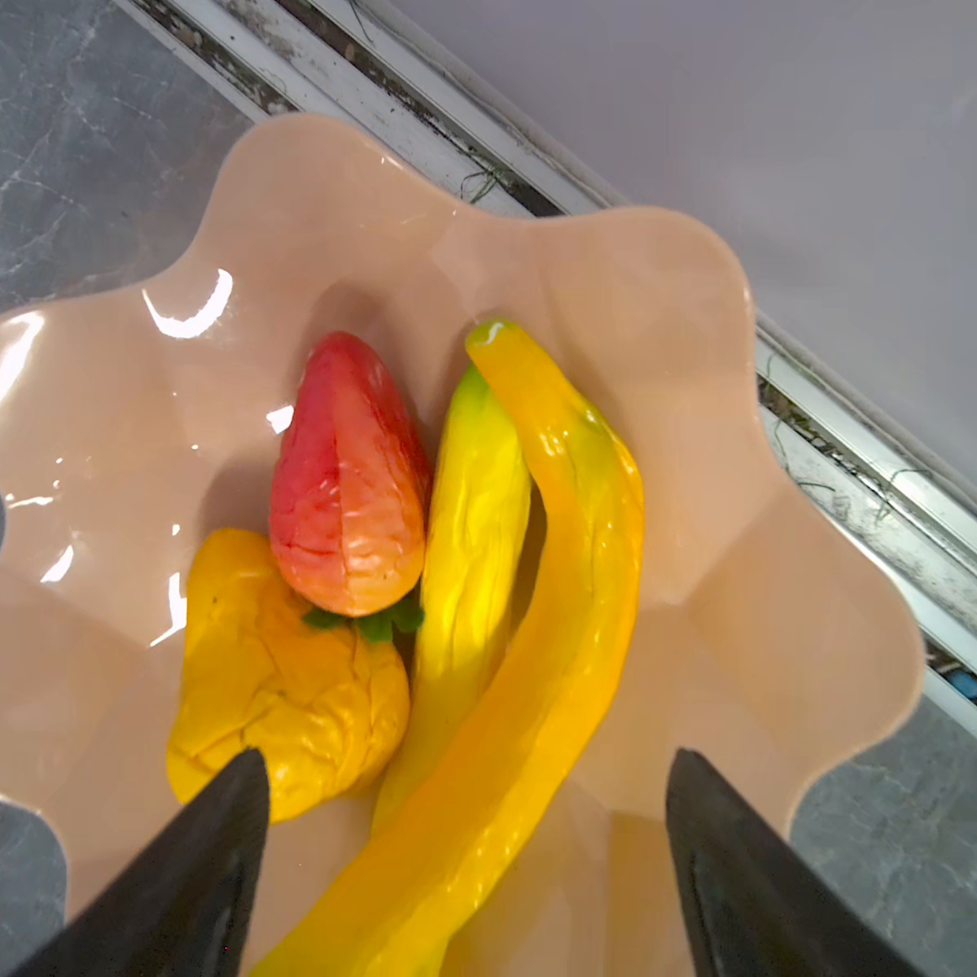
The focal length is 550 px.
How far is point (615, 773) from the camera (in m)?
0.176
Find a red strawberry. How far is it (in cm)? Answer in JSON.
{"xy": [348, 483], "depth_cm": 14.2}
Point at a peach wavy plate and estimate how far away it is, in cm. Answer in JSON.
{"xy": [99, 473], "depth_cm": 16.7}
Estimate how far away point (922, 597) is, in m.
0.210
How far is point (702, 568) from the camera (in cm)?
15.9
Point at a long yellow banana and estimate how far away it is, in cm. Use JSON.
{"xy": [555, 609], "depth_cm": 14.5}
